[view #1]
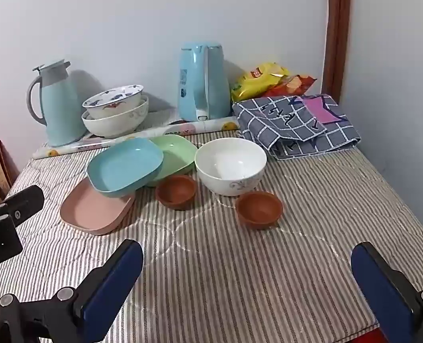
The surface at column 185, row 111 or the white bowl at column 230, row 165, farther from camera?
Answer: The surface at column 185, row 111.
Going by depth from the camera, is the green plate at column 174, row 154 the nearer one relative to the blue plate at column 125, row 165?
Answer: No.
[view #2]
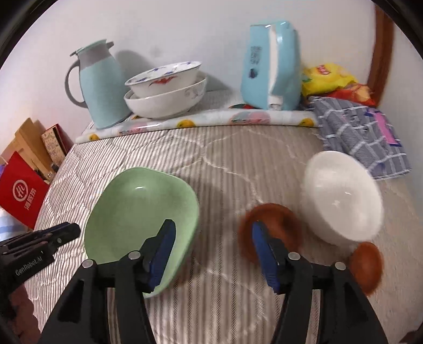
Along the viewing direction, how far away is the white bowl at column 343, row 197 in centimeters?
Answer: Approx. 17.6 centimeters.
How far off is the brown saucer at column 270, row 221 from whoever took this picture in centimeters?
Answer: Approx. 17.3 centimeters.
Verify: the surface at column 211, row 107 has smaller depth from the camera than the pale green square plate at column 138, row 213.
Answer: No.
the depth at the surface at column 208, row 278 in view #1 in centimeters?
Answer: Approx. 30.3 centimeters.
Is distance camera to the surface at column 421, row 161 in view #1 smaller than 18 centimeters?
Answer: No.
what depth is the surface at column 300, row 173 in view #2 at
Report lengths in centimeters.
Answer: Approx. 23.4 centimeters.
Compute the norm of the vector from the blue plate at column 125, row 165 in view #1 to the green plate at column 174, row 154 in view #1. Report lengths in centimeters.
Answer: Approx. 12.2 centimeters.
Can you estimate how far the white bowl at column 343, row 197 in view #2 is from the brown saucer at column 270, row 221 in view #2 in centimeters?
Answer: Approx. 12.0 centimeters.
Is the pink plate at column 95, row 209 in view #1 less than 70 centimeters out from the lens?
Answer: Yes.
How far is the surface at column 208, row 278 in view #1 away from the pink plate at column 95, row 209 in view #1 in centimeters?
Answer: Approx. 24.9 centimeters.
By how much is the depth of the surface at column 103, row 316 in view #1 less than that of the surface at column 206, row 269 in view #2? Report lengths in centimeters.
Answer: 8.9 centimeters.
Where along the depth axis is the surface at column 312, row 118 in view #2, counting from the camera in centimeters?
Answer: Approx. 28.5 centimeters.
